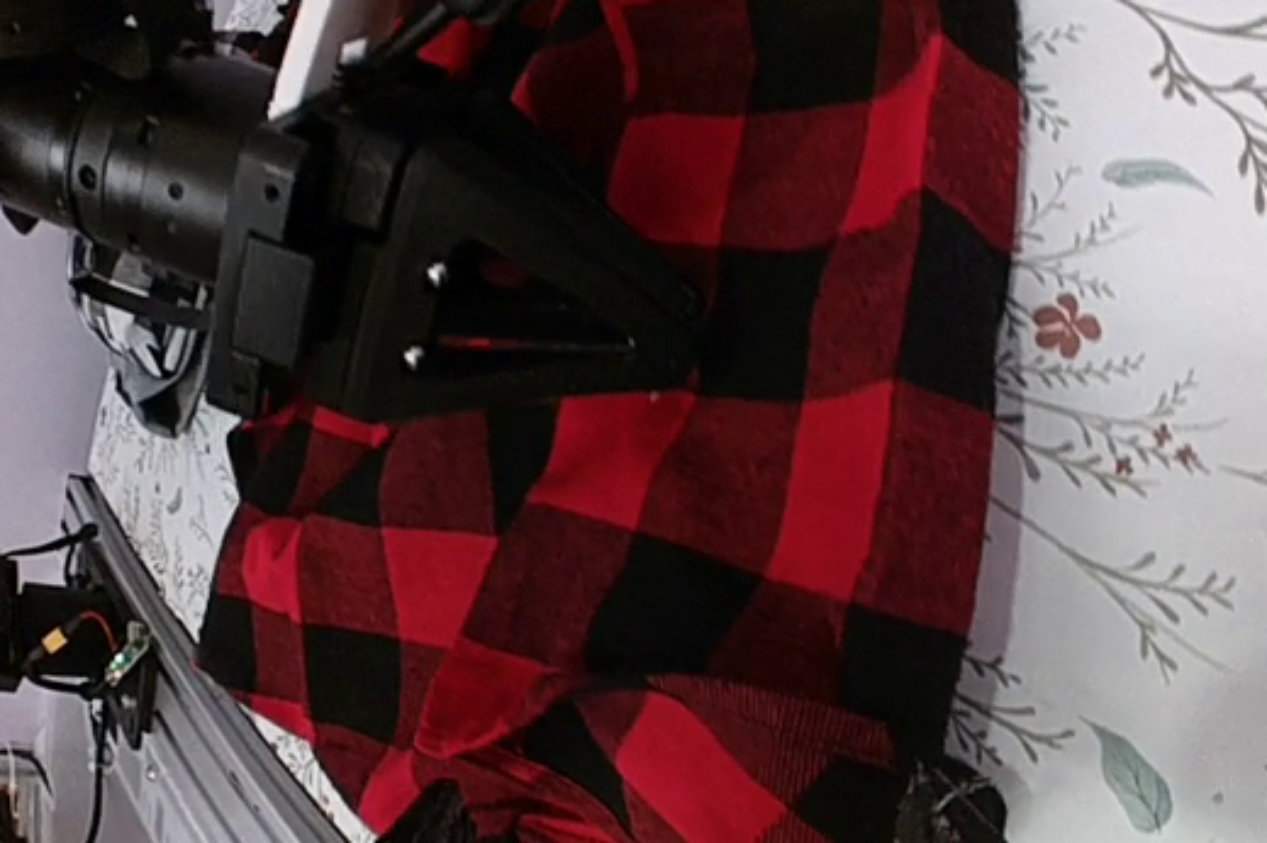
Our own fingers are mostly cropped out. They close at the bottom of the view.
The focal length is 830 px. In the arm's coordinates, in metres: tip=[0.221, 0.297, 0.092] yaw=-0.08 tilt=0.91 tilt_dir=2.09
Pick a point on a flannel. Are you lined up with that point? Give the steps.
Flannel: pixel (663, 620)
Where the gripper would land, going straight down: (818, 767)
Gap right in the picture ≈ -0.052 m
Gap up in the picture ≈ 0.025 m
Picture right, in the arm's axes = (cos(yaw), sin(yaw)) = (cos(-0.08), sin(-0.08)) = (0.997, -0.080)
Picture up, in the arm's axes = (-sin(yaw), cos(yaw)) = (0.080, 0.997)
Move = gap right · picture right + gap up · picture up = -0.052 · (0.997, -0.080) + 0.025 · (0.080, 0.997) = (-0.050, 0.029) m
Target = tip + move = (0.221, 0.297) + (-0.050, 0.029) = (0.171, 0.326) m
Length of the move = √((-0.050)² + 0.029²) = 0.058 m
Lined up (within 0.02 m)? 0.058 ≥ 0.02, so no
